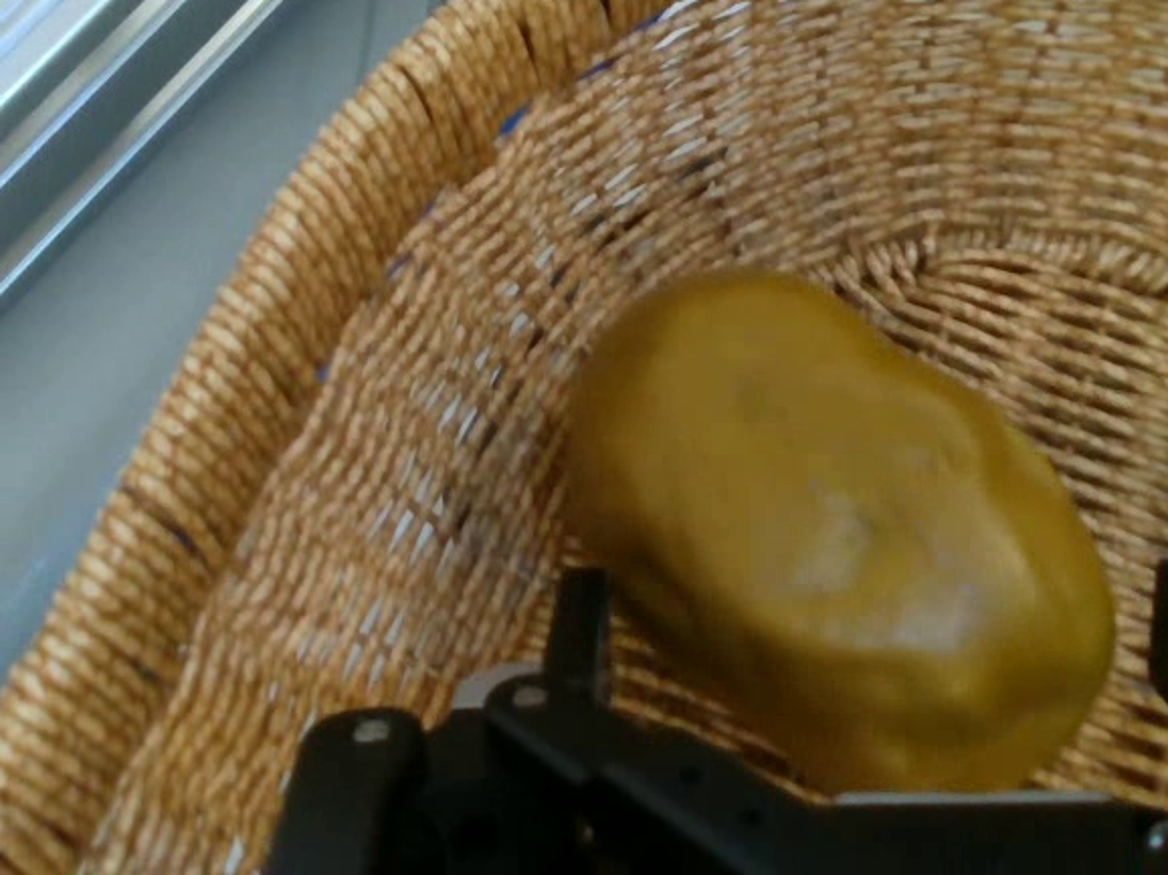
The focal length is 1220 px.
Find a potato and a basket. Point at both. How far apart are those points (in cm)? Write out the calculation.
Potato: pixel (841, 520), depth: about 17.2 cm
Basket: pixel (366, 411), depth: about 19.5 cm
Gap in the image plane: about 7.4 cm
Depth gap = 19.5 - 17.2 = 2.3 cm
Straight-line distance = sqrt(gap in the image plane^2 + depth gap^2) = sqrt(7.4^2 + 2.3^2) = 7.7 cm
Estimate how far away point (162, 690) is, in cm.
16.8
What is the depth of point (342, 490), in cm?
19.5
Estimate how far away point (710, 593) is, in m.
0.173
